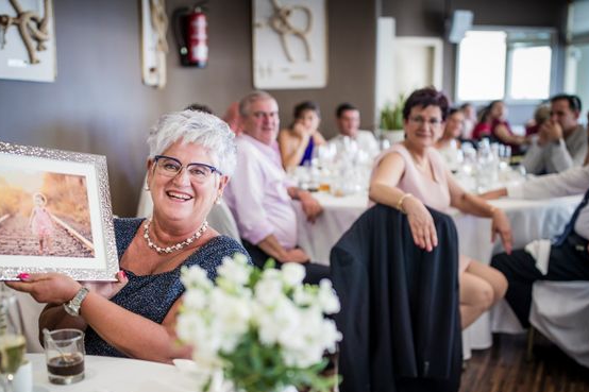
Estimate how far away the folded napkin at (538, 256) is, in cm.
368.4
